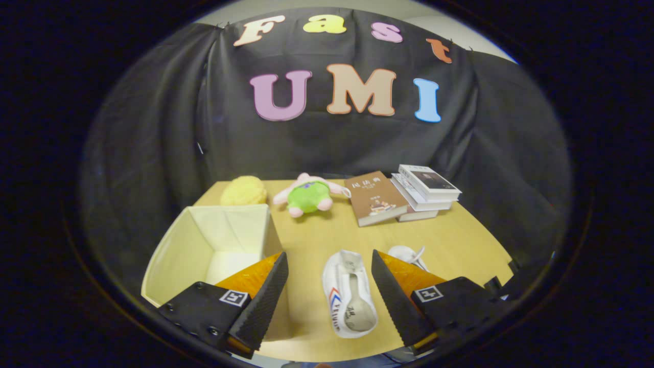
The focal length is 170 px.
Input: What depth would a depth sensor at the camera report for the point at column 438, row 132?
(a) 79.7 cm
(b) 122.4 cm
Output: (a) 79.7 cm
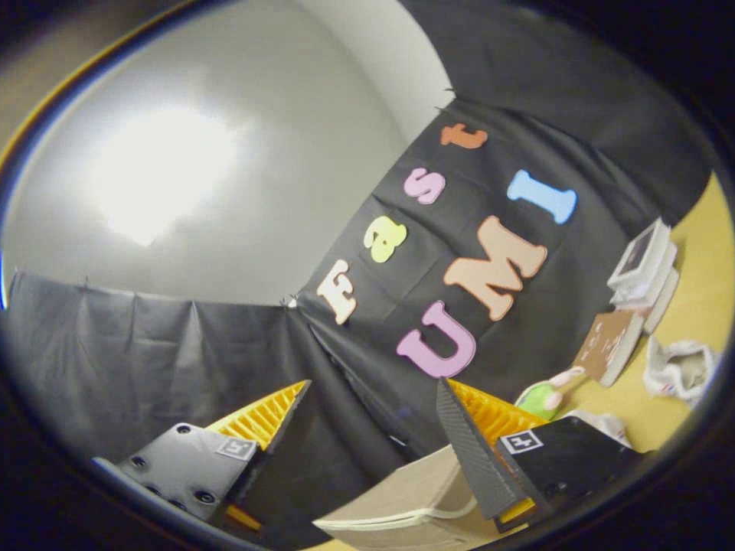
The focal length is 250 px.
Input: What depth would a depth sensor at the camera report for the black cloth wall near column 187, row 360?
(a) 40.9 cm
(b) 83.2 cm
(c) 58.3 cm
Output: (b) 83.2 cm
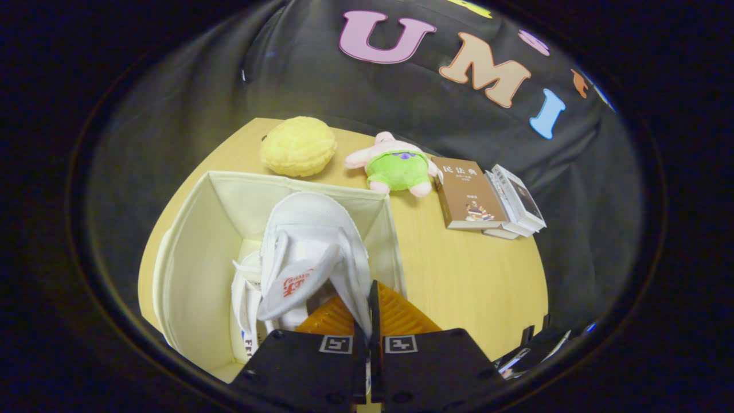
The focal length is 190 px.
Input: What depth would a depth sensor at the camera report for the point at column 375, row 235?
(a) 20.8 cm
(b) 40.3 cm
Output: (a) 20.8 cm
